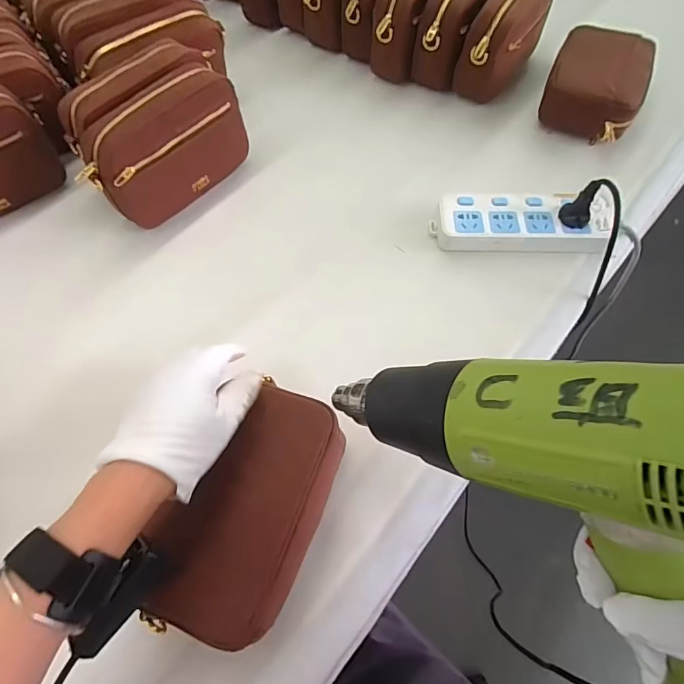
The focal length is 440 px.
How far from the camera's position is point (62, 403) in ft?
1.492

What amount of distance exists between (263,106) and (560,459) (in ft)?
2.125

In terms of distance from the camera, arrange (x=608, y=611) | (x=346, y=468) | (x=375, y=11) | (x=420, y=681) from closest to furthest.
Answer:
(x=608, y=611) → (x=346, y=468) → (x=420, y=681) → (x=375, y=11)

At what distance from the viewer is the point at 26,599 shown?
0.233m

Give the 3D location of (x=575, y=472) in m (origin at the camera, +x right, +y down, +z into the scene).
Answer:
(0.097, 0.054, 0.185)

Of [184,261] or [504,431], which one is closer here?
[504,431]

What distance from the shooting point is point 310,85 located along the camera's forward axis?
69.3 cm

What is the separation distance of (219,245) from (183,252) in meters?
0.046

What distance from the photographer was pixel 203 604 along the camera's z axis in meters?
0.314

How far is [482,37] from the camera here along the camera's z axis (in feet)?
1.898

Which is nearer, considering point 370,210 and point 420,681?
point 420,681

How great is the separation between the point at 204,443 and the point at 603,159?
622mm

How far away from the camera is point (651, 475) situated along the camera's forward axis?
0.163 m

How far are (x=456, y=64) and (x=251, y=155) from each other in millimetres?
317

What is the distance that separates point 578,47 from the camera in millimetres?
619

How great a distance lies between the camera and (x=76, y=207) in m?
0.575

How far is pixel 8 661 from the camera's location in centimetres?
22.0

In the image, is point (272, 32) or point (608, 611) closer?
point (608, 611)

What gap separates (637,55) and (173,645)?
2.819ft

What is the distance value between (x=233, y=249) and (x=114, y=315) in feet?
0.522

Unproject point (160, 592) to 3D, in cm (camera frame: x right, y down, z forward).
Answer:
(-12.9, 17.8, 31.5)

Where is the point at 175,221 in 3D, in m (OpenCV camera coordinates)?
(-0.213, -0.155, 0.569)

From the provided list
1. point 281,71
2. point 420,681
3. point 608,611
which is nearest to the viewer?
point 608,611
